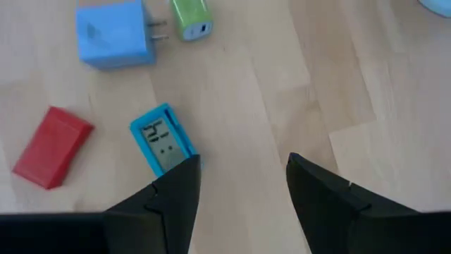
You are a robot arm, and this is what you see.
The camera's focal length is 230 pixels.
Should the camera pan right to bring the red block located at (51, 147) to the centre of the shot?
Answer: No.
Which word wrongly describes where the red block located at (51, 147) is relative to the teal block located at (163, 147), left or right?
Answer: Right.
